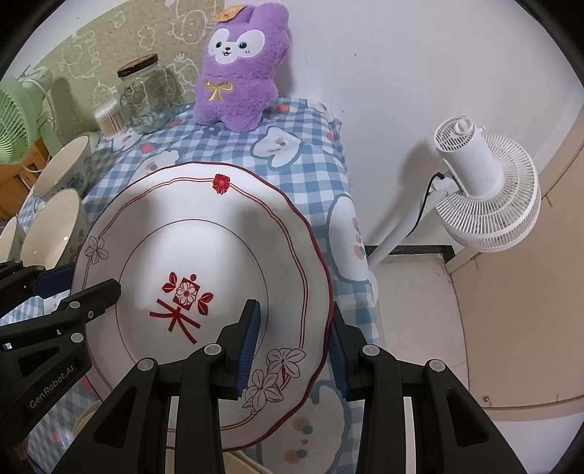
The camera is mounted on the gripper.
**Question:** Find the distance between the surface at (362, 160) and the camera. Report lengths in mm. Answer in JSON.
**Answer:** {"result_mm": 522}

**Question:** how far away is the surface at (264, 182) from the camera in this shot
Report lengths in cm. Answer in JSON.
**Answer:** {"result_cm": 12.8}

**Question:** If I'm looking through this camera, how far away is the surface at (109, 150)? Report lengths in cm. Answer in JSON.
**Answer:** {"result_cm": 28.6}

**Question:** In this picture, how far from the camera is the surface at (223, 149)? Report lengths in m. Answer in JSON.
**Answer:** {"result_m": 0.272}

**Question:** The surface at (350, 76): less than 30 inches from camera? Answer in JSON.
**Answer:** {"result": true}

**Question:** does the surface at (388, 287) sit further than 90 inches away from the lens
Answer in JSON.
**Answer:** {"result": false}

